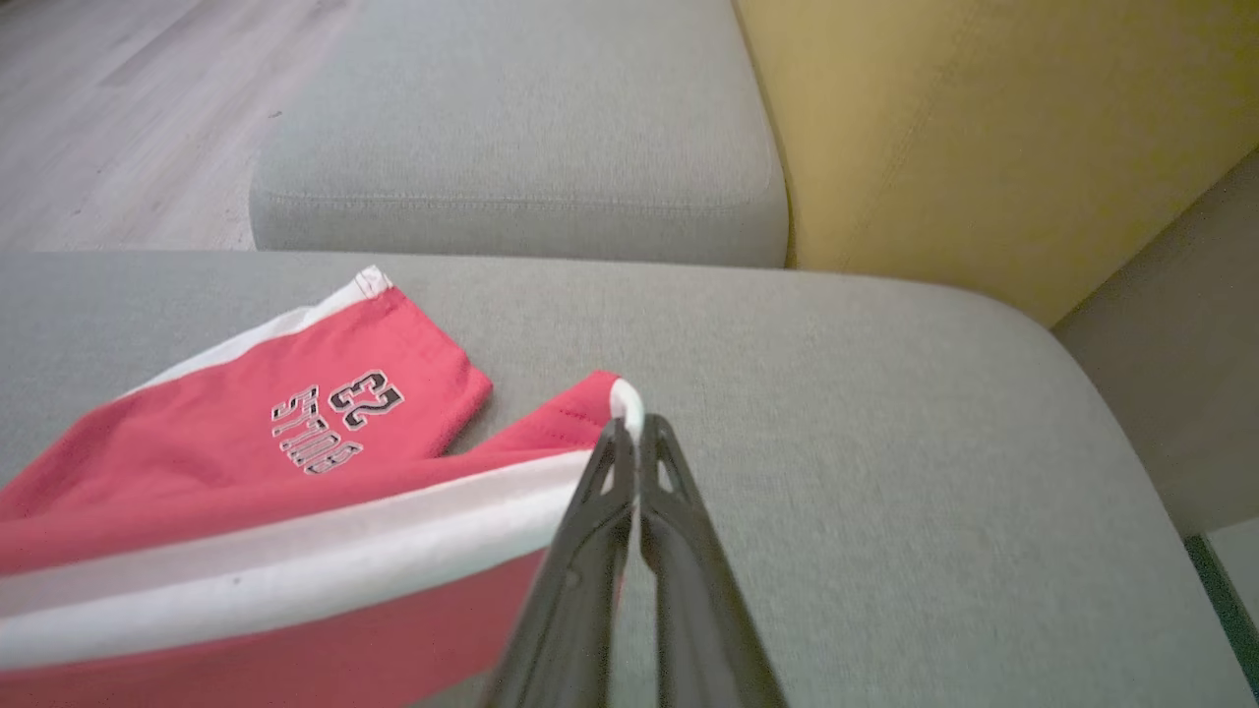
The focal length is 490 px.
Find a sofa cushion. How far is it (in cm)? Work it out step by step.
Position in the image: (509, 129)
Opposite edges: (280, 117), (771, 134)
Span in the image = √((771 − 280)² + (134 − 117)²) = 491 px
True span ≈ 53.4 cm
Depth = focal length × true span ÷ span in the image = 490 × 53.4 ÷ 491 = 53.3 cm
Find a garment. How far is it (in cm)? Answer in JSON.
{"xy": [260, 559], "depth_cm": 17.3}
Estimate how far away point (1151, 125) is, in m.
0.317
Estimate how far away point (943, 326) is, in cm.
35.6
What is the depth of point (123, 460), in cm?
22.9
